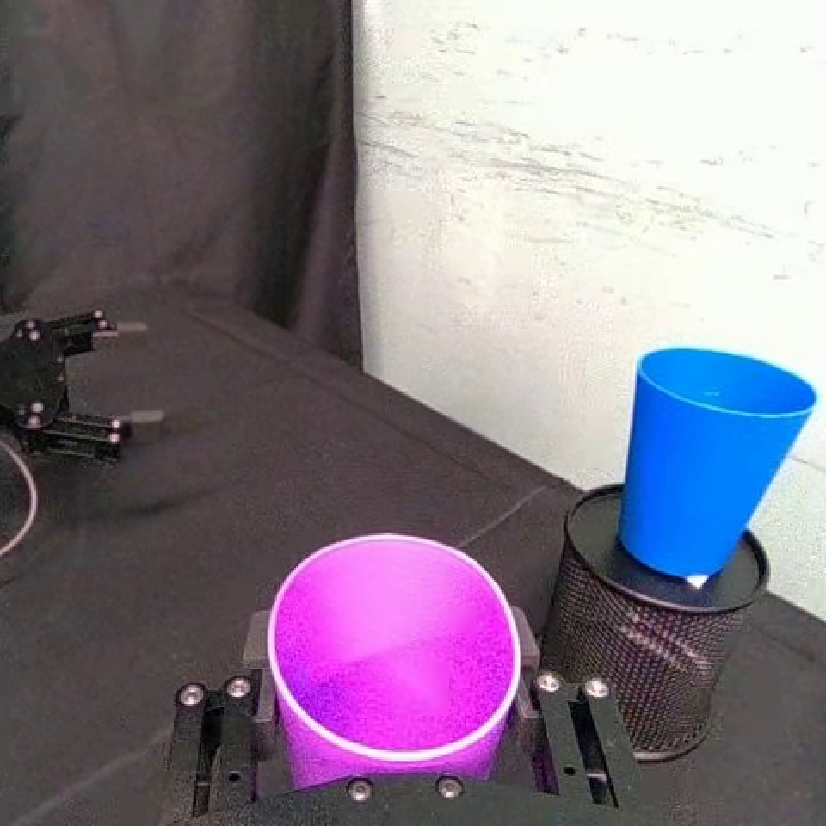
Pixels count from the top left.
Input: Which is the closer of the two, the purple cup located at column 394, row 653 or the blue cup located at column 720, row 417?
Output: From the camera's viewpoint, the closer of the purple cup located at column 394, row 653 and the blue cup located at column 720, row 417 is the purple cup.
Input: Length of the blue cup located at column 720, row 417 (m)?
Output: Physically, the blue cup located at column 720, row 417 is about 0.093 m in length.
